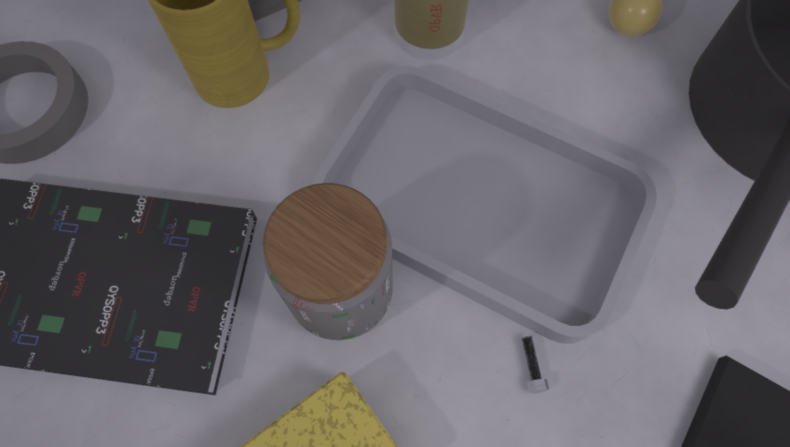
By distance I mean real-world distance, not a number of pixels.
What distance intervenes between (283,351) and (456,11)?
294 mm

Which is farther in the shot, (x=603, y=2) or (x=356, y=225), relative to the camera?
(x=603, y=2)

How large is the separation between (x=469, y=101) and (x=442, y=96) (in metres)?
0.03

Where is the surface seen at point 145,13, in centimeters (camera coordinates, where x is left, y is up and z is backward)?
(22.5, 19.0, -54.2)

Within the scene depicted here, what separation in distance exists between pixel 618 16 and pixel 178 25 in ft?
1.16

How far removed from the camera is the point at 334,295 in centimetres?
33.3

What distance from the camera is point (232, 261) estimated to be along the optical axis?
1.423 ft

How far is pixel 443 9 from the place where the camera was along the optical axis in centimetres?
46.7

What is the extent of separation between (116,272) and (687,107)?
47.2 centimetres

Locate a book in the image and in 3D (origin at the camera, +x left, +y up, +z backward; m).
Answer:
(119, 284), at (0.196, -0.043, -0.427)

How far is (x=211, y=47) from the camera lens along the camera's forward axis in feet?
1.42

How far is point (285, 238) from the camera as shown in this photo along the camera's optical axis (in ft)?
1.13

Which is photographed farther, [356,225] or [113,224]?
[113,224]

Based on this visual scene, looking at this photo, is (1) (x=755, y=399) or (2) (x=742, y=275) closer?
(2) (x=742, y=275)

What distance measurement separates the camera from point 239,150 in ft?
1.61

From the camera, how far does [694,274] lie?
45.1 cm

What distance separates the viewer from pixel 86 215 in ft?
1.47

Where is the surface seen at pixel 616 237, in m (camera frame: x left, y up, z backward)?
(-0.169, -0.011, -0.459)
